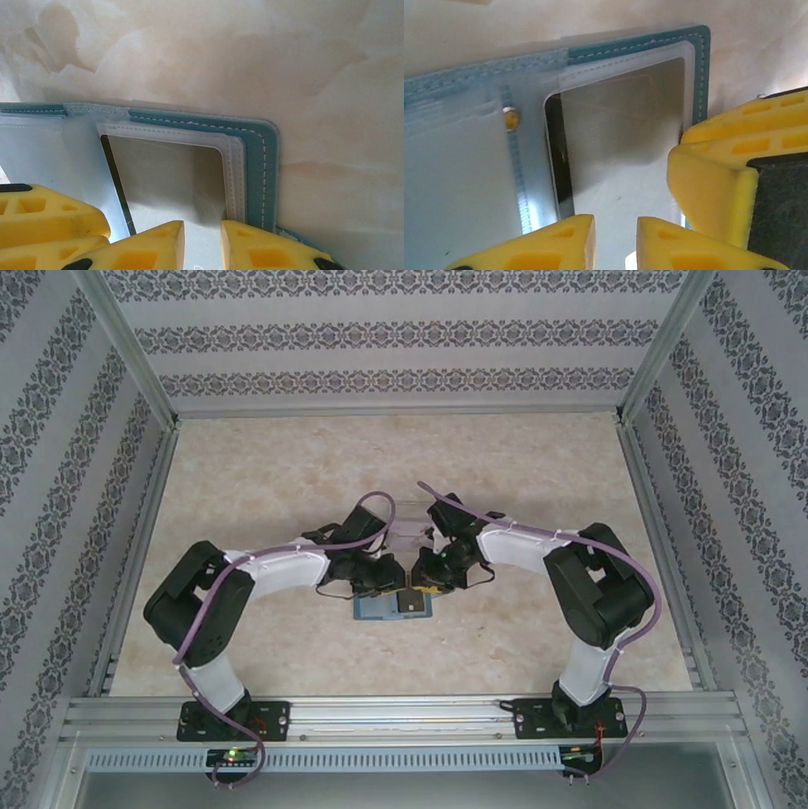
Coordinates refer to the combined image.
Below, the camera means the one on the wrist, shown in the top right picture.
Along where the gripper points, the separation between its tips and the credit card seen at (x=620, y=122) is 33 mm.
